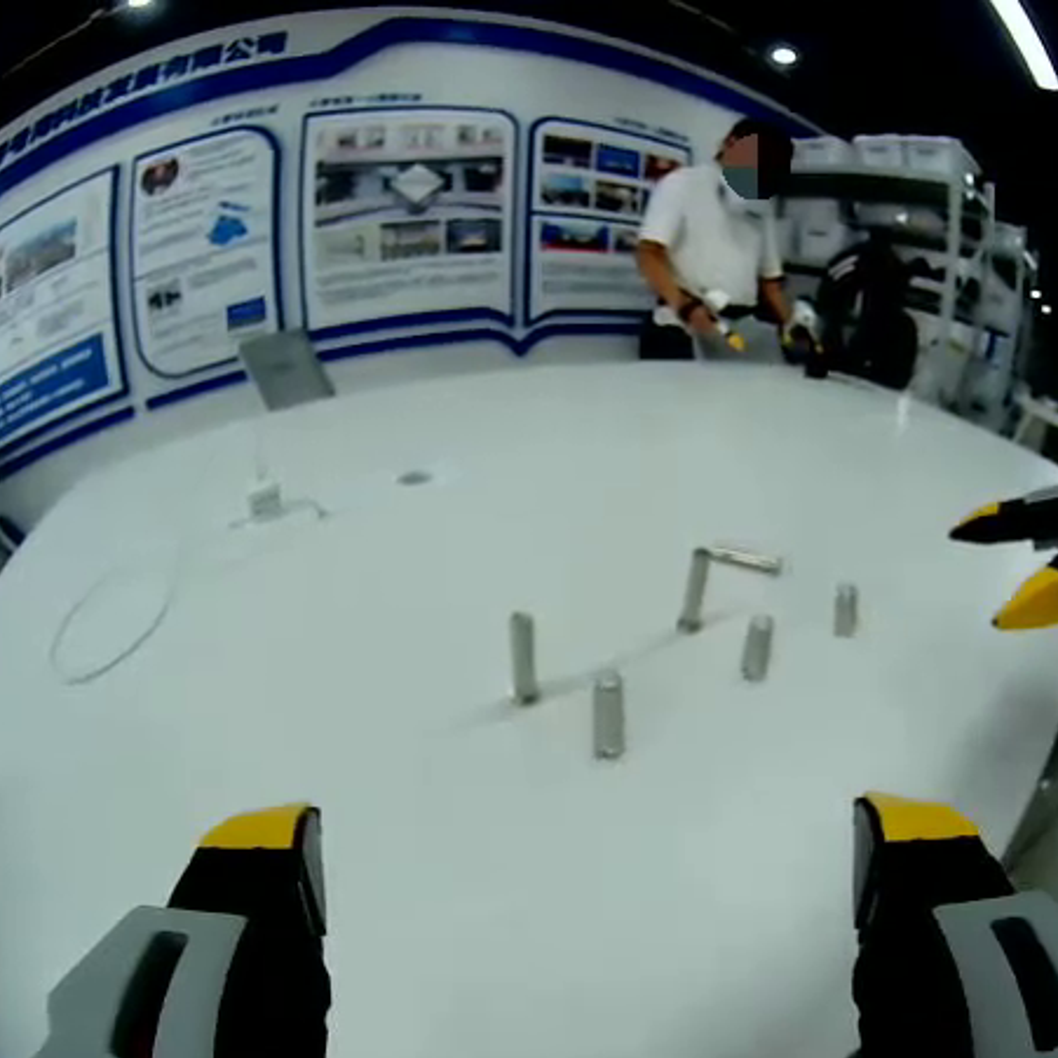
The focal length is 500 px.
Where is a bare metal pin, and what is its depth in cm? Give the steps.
Location: (608, 733)
Opposite edges: (609, 672), (609, 758)
Span in pixels = 758 - 672 = 86 px
Real span ≈ 4.6 cm
Distance = focal length * real span / span in pixels = 500 * 4.6 / 86 = 26.7 cm
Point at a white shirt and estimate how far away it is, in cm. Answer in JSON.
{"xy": [719, 240], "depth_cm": 131.0}
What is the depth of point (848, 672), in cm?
29.2
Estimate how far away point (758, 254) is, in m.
1.389
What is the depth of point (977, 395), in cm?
210.2
